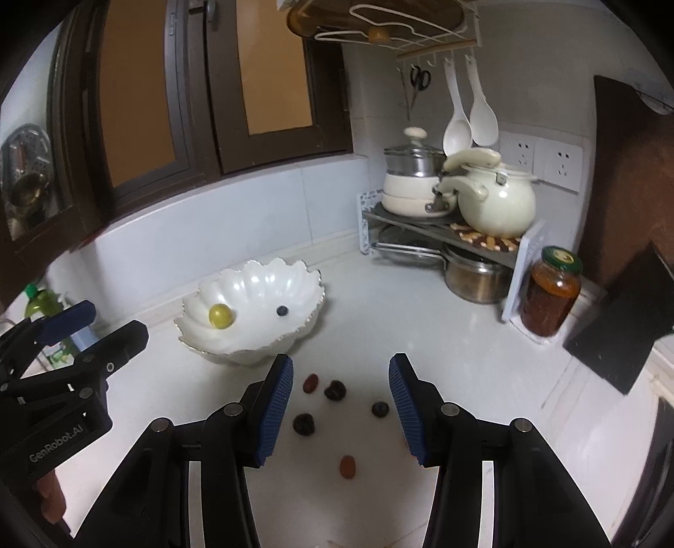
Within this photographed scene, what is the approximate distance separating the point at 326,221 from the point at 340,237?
2.22 inches

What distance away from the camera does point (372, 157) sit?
612 mm

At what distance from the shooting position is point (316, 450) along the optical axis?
10.51 inches

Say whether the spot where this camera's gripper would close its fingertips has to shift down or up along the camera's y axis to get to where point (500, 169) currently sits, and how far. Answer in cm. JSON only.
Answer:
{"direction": "up", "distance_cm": 23.0}

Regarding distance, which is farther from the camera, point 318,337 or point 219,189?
point 219,189

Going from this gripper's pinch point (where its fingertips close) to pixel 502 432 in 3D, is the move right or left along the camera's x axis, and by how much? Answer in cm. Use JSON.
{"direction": "right", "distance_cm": 5.3}

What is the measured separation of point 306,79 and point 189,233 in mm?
486

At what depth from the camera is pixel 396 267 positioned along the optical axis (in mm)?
612

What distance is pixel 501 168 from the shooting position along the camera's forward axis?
331 mm

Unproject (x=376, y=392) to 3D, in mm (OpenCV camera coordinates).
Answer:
(49, 140, 333)

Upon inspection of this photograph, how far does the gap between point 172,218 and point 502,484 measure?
600 millimetres

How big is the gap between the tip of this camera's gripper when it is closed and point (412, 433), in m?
0.059

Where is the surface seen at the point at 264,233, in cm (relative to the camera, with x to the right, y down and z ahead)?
(-17.7, -13.0, 57.3)

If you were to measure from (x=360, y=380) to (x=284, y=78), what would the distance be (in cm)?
69.0

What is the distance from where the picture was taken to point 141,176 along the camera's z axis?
0.464 meters

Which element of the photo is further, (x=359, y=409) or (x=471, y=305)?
(x=471, y=305)

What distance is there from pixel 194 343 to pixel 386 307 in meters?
0.355

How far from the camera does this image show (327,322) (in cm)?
46.8

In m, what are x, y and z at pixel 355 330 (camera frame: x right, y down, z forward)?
(0.025, 0.070, 0.444)

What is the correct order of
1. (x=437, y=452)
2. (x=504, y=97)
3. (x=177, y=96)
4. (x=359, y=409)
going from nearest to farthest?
(x=437, y=452) → (x=359, y=409) → (x=504, y=97) → (x=177, y=96)

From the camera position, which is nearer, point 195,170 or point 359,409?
point 359,409

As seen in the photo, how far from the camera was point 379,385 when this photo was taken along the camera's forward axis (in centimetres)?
34.3

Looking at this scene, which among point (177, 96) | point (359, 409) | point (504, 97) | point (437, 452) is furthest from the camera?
point (177, 96)

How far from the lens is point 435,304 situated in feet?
1.566

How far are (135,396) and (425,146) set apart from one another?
2.449 feet

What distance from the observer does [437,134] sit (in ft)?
1.515

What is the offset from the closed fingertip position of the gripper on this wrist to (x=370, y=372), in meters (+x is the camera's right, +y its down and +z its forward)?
(0.043, 0.084, 0.234)
